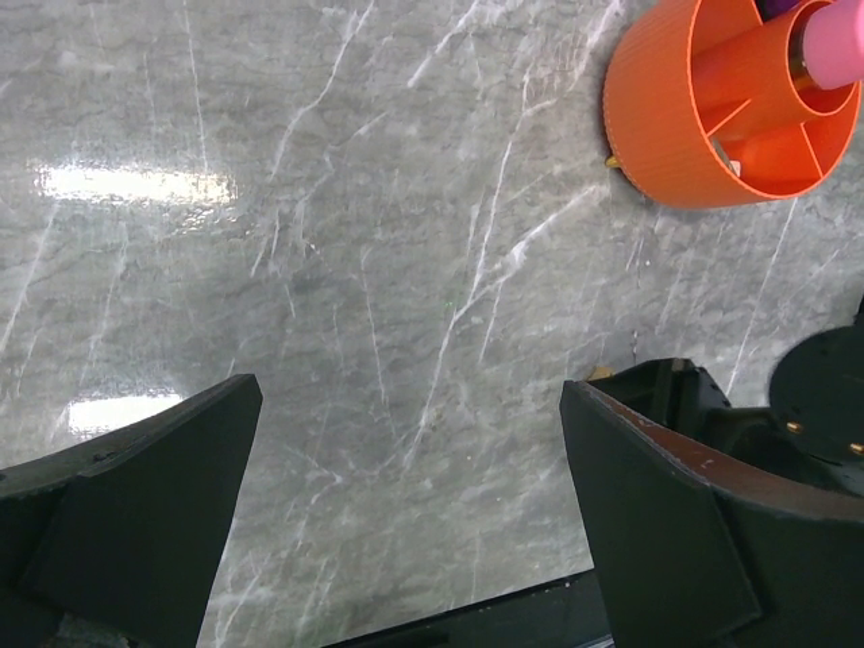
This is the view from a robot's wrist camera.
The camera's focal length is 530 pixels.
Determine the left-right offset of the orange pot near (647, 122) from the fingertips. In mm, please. 139mm to the right
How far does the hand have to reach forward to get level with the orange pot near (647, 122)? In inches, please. 9.0in
